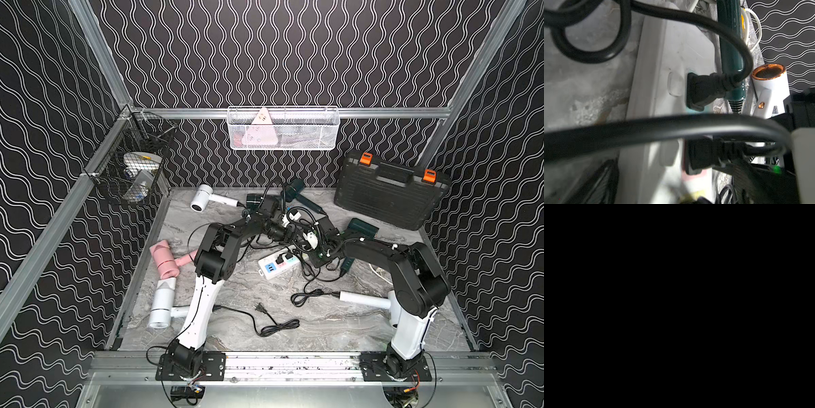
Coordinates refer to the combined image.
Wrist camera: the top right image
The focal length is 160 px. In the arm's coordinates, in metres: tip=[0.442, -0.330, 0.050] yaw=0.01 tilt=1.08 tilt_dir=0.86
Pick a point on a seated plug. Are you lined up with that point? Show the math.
Seated plug: pixel (701, 90)
Spot straight below the gripper: (669, 167)
Gap right in the image ≈ 0.020 m
Gap up in the image ≈ 0.048 m
Image right, in the arm's axes = (cos(yaw), sin(yaw)) = (cos(0.01), sin(0.01)) = (1.000, 0.010)
Image up, in the arm's axes = (-sin(yaw), cos(yaw)) = (-0.010, 1.000)
Move = gap right · image right + gap up · image up = 0.020 · (1.000, 0.010) + 0.048 · (-0.010, 1.000) = (0.020, 0.048) m
Target = tip + move = (0.442, -0.330) + (0.020, 0.048) = (0.462, -0.282) m
Distance to move = √(0.020² + 0.048²) = 0.052 m
Lined up (within 0.02 m)? 0.052 ≥ 0.02, so no
